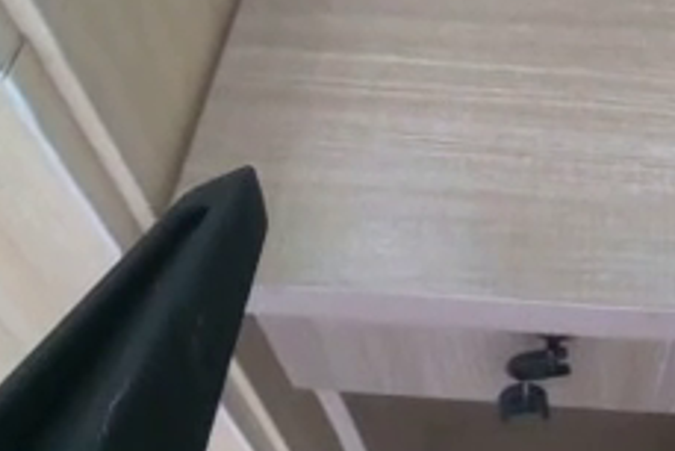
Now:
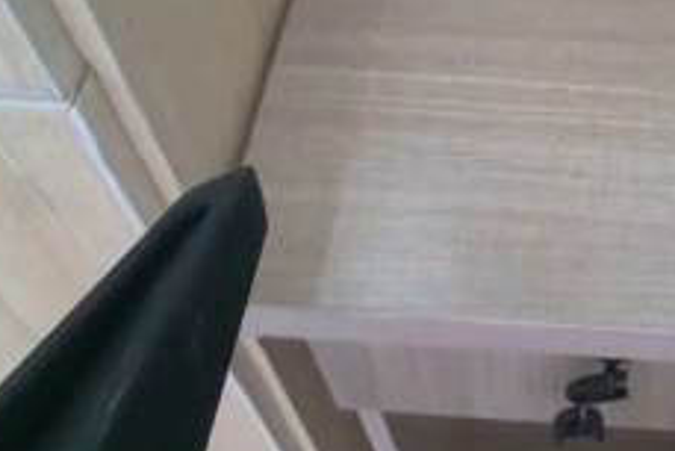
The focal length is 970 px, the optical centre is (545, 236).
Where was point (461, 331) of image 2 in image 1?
[401, 305]
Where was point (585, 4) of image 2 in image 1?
out of view
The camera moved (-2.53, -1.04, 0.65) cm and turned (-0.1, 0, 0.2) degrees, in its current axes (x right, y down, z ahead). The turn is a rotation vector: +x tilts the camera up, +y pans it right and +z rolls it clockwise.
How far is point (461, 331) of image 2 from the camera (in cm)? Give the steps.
In image 1: (401, 305)
Lens distortion: small
Corrected for the turn = (401, 305) rotated by (0.1, 0, -0.2) degrees = (401, 304)
Parallax in x = 401 − 461 = -60 px
Pixels from centre = 401 − 545 = -144 px
Depth = (focal length × move right − pixels from centre × move ahead) / parallax = (970 × (-2.53) − (-144) × 0.65) / (-60) = (-2454.1 − (-93.6)) / (-60) = -2360.5 / (-60) = 39.3 cm
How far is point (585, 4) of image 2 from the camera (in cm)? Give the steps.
In image 1: out of view, so can't triangulate
Depth by eye ≈ 48.8 cm
